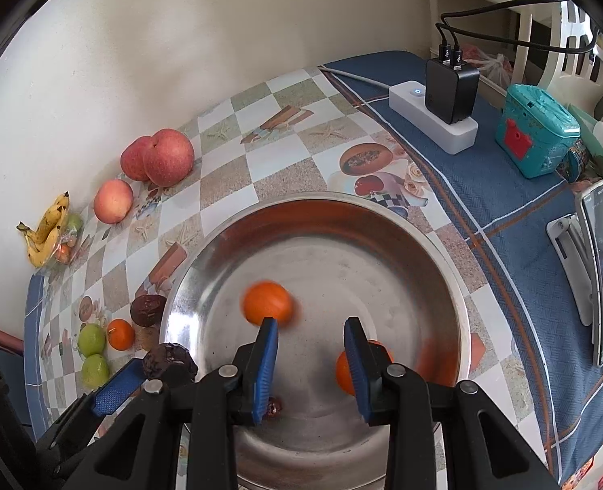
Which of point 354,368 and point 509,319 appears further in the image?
point 509,319

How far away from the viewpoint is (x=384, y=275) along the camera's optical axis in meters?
0.18

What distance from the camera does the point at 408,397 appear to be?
5.7cm

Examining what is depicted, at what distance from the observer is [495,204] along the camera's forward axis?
167mm

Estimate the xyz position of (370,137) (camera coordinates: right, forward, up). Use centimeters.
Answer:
(6.9, 22.8, 11.0)

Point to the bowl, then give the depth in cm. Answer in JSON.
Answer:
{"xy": [391, 242], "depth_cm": 16.9}

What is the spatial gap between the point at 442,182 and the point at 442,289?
0.10 meters

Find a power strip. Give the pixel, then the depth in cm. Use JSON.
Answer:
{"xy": [433, 116], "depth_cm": 20.6}

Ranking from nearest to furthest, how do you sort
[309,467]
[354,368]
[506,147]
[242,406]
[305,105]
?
[242,406]
[354,368]
[309,467]
[506,147]
[305,105]

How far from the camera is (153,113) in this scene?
34.1cm

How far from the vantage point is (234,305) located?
0.20m

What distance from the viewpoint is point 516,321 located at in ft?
0.42

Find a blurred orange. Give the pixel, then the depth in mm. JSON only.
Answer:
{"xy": [267, 306], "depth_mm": 173}

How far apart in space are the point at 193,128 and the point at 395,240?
0.36 m

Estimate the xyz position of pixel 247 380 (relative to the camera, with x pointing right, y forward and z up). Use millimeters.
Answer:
(-19, 74, -46)

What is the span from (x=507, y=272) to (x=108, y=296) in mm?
435

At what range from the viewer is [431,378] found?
12.9 centimetres

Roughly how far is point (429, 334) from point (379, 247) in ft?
0.24

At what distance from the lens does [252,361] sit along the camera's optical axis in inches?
3.35

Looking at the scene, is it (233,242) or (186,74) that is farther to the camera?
(186,74)
